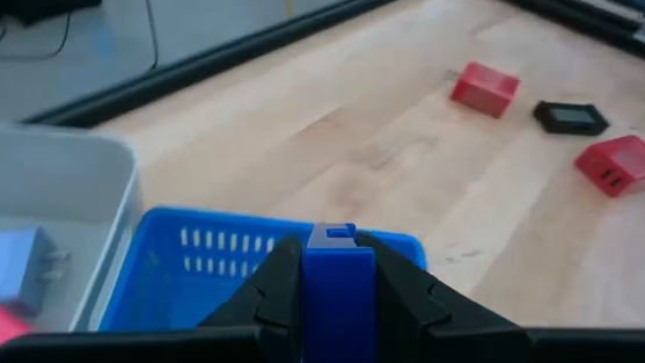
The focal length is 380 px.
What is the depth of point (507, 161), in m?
0.347
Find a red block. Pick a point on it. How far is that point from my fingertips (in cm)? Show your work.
Where the fingertips would meet: pixel (326, 247), depth ≈ 11.0 cm
Red block: pixel (485, 89), depth ≈ 37.7 cm
Forward = object depth − fingertip depth = 37.7 − 11.0 = 26.7 cm
Right of the fingertips ≈ 18.7 cm
Down from the fingertips ≈ -11.1 cm
Total distance = √(forward² + right² + down²) = √(26.7² + 18.7² + (-11.1)²) = 34.4 cm
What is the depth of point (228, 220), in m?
0.209
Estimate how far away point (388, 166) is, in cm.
32.7
